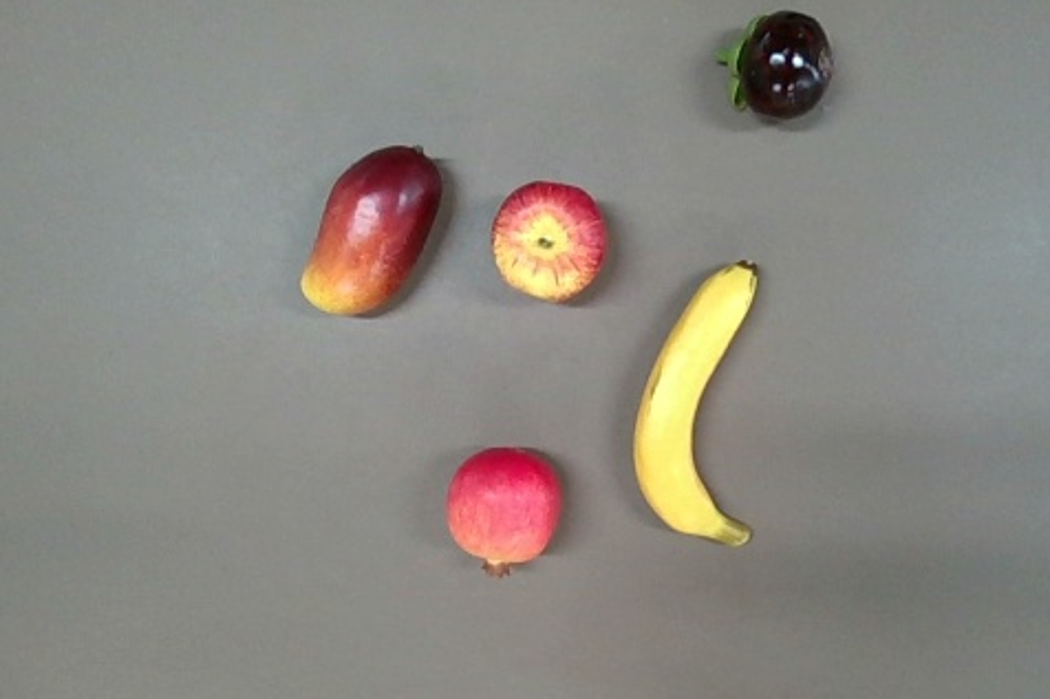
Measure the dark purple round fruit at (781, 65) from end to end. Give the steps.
Real span ≈ 6.0 cm
Edge pixels: (731, 65), (832, 65)
Span in the image = 832 − 731 = 101 px
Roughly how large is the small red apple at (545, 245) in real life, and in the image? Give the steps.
Real span ≈ 7.0 cm
Edge pixels: (523, 291), (574, 189)
Span in the image = √((574 − 523)² + (291 − 189)²) = 114 px
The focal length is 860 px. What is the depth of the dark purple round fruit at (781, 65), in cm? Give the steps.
Distance = focal length × real span ÷ span in the image = 860 × 6.0 ÷ 101 = 51.1 cm
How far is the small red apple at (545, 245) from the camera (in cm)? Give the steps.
Distance = focal length × real span ÷ span in the image = 860 × 7.0 ÷ 114 = 52.8 cm
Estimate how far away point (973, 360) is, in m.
0.578
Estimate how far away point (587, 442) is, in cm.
60.8
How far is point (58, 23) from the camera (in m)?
0.585
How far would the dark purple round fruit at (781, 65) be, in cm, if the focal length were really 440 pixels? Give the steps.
Distance = focal length × real span ÷ span in the image = 440 × 6.0 ÷ 101 = 26.1 cm
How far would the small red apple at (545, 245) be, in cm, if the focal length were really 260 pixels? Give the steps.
Distance = focal length × real span ÷ span in the image = 260 × 7.0 ÷ 114 = 16.0 cm
